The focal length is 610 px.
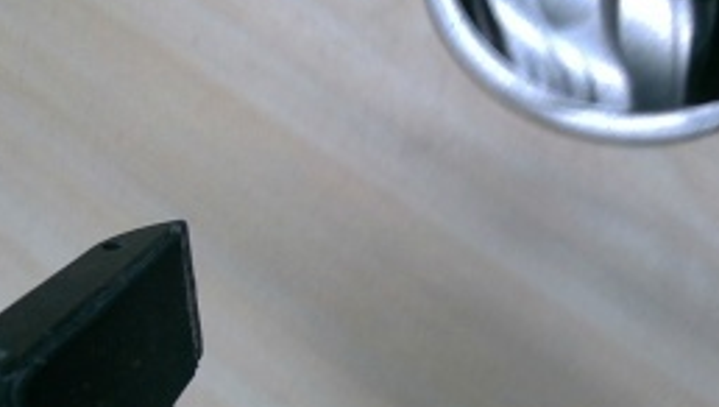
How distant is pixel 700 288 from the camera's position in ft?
0.61

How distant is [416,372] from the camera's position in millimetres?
189

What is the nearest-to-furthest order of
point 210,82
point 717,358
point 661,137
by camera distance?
point 717,358
point 661,137
point 210,82

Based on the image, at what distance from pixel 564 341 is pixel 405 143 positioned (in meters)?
0.09

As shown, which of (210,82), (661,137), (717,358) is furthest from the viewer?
(210,82)

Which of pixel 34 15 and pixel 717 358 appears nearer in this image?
pixel 717 358

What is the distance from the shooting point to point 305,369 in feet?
0.64

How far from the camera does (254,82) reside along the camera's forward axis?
22.9 cm

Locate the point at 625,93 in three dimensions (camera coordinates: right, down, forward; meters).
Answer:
(0.097, -0.040, 0.211)

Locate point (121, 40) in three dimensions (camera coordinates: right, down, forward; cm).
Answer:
(-8.9, -6.2, 24.1)

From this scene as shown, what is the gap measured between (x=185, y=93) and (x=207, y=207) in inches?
1.81

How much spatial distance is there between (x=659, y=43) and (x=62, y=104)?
0.22m

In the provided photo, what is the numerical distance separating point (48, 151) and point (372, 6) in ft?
0.42

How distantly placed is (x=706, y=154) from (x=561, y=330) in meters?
0.08

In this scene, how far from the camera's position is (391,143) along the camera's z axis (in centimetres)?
21.5

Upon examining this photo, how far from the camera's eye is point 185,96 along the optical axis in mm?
230

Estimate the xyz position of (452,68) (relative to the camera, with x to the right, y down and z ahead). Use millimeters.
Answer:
(35, -50, 222)

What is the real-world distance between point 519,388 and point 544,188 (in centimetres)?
6.7

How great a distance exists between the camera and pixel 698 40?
214 millimetres

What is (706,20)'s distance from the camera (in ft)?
0.71

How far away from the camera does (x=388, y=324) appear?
0.20 meters

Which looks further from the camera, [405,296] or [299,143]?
[299,143]
